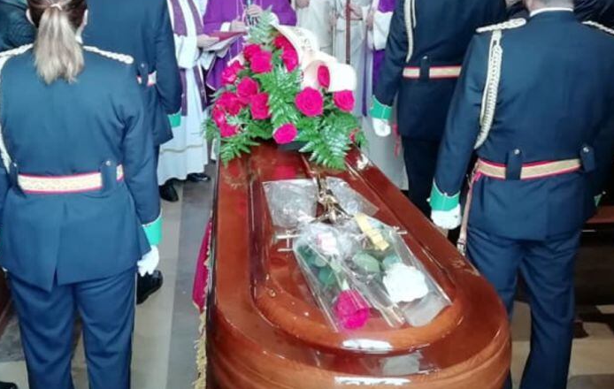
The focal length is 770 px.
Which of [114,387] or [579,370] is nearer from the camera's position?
[114,387]

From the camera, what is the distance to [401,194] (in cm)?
231

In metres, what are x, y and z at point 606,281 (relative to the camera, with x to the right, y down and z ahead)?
(1.61, 0.46, 4.28)

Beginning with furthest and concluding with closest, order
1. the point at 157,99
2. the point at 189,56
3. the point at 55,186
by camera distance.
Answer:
1. the point at 189,56
2. the point at 157,99
3. the point at 55,186

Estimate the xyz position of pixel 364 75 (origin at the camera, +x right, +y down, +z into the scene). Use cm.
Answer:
(41, -86, 551)

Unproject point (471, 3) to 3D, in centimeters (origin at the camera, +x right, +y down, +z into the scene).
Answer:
(80, -94, 377)

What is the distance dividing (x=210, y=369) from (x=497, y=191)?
4.29 ft

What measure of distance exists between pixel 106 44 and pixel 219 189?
1.94 m

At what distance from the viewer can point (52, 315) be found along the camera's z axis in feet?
7.90

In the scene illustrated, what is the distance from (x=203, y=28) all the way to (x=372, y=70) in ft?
4.08

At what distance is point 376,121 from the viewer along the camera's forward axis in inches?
154

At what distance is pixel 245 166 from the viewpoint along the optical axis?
2.61 meters

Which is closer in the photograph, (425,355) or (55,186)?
(425,355)

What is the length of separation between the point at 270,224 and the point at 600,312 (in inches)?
98.4

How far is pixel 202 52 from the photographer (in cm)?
533

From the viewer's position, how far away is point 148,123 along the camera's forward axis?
2.33 m

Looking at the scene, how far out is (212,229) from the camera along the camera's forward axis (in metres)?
2.33

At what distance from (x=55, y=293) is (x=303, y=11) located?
430 centimetres

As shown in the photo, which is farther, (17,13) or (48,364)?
(17,13)

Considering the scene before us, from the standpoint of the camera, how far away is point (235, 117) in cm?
280

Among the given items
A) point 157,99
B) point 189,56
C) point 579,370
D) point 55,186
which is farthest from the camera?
point 189,56

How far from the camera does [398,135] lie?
4260 mm

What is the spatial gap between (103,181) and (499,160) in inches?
51.2
